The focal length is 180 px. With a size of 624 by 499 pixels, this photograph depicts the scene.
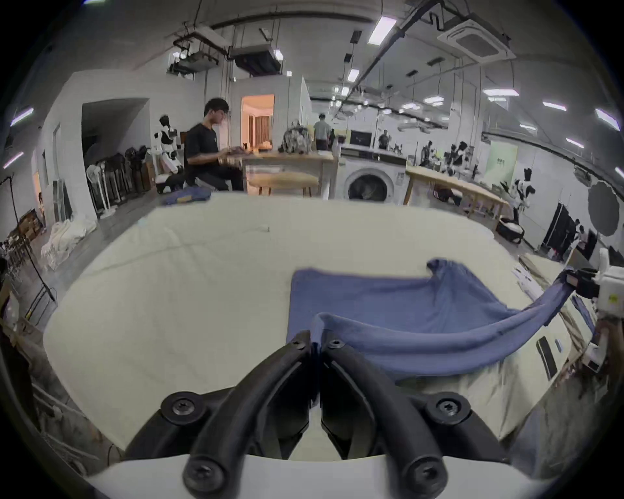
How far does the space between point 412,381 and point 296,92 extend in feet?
22.461

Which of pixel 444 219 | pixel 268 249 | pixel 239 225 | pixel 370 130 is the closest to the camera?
pixel 268 249

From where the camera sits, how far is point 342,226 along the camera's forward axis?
2.364ft

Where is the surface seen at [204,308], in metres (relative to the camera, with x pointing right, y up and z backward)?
(-0.234, -0.127, -0.347)

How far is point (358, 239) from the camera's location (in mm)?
643

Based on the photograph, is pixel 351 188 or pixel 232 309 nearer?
pixel 232 309

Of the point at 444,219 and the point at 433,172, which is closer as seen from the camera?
the point at 444,219

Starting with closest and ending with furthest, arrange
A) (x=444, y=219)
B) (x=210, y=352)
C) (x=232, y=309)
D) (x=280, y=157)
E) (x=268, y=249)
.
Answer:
(x=210, y=352) → (x=232, y=309) → (x=268, y=249) → (x=444, y=219) → (x=280, y=157)

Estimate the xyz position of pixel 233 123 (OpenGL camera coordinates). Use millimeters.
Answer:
(-2645, 4276, -4932)

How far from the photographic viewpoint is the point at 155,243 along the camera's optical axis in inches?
19.76

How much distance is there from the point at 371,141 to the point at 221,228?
8089 mm

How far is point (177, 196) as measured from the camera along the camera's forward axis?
0.812 meters

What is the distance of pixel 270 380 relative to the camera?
0.065 meters

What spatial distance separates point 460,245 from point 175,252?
44.73 inches

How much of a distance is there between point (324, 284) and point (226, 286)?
239 mm

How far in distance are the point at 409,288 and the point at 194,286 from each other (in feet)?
1.815

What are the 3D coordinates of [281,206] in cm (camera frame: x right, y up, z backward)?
(-14.4, 20.6, -84.5)

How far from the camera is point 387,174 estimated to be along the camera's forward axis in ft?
4.569

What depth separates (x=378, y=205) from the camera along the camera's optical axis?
0.989 metres

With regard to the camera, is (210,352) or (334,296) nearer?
(210,352)

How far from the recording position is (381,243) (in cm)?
63.4

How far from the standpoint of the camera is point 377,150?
51.42 inches

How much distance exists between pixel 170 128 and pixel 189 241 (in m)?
3.554
